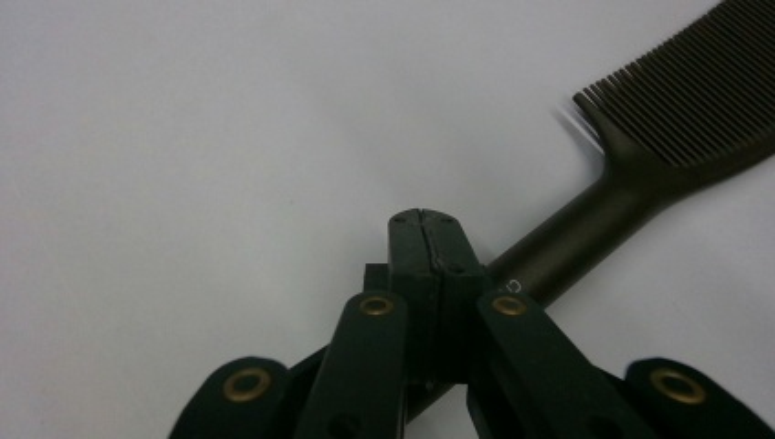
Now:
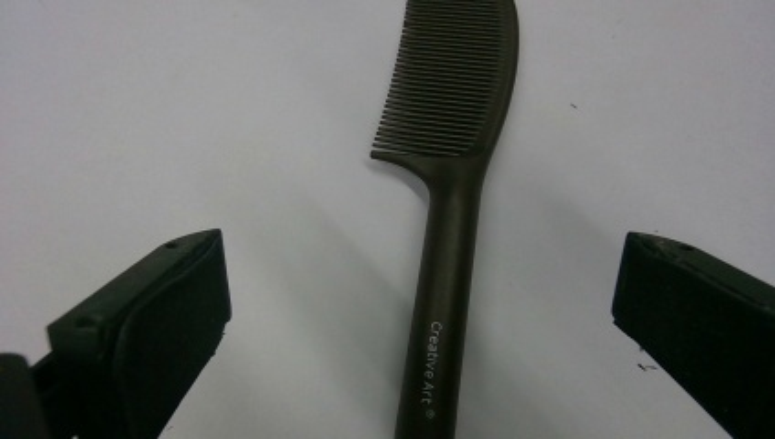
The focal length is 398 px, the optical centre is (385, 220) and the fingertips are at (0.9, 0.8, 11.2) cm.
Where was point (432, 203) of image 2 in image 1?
[600, 182]
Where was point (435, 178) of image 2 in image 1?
[623, 163]
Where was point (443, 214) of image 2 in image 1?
[605, 198]
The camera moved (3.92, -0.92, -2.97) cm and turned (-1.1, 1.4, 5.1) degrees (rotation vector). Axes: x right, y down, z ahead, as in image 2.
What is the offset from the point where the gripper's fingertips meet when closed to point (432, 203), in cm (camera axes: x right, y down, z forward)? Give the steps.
Same point in image 1: (600, 182)
Lens distortion: small
Corrected for the turn = (600, 182) rotated by (1.1, -1.4, -5.1) degrees = (584, 156)
Shift in x = 584 − 432 = 152 px
Pixels from centre = 584 − 385 = 199 px
Depth = (focal length × move right − pixels from centre × move ahead) / shift = (398 × 3.92 − 199 × (-2.97)) / 152 = (1560.16 − (-591.03)) / 152 = 2151.19 / 152 = 14.2 cm
Right of the camera = (x − centre x) × depth / focal length = (432 − 385) × 14.2 / 398 = 1.7 cm
Down from the camera = (y − centre y) × depth / focal length = (203 − 220) × 14.2 / 398 = -0.6 cm
Offset = (right, down, depth) − fingertips = (1.7, -0.6, 14.2) − (0.9, 0.8, 11.2) = (0.8, -1.4, 3.0) cm
Would the fingertips close on that exact spot? no
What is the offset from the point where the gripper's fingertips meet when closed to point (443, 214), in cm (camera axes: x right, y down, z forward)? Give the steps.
Same point in image 1: (605, 198)
Lens distortion: small
Corrected for the turn = (605, 198) rotated by (1.1, -1.4, -5.1) degrees = (590, 172)
Shift in x = 590 − 443 = 147 px
Pixels from centre = 590 − 385 = 205 px
Depth = (focal length × move right − pixels from centre × move ahead) / shift = (398 × 3.92 − 205 × (-2.97)) / 147 = (1560.16 − (-608.85)) / 147 = 2169.01 / 147 = 14.8 cm
Right of the camera = (x − centre x) × depth / focal length = (443 − 385) × 14.8 / 398 = 2.2 cm
Down from the camera = (y − centre y) × depth / focal length = (214 − 220) × 14.8 / 398 = -0.2 cm
Offset = (right, down, depth) − fingertips = (2.2, -0.2, 14.8) − (0.9, 0.8, 11.2) = (1.3, -1.0, 3.6) cm
Would the fingertips close on that exact spot? no
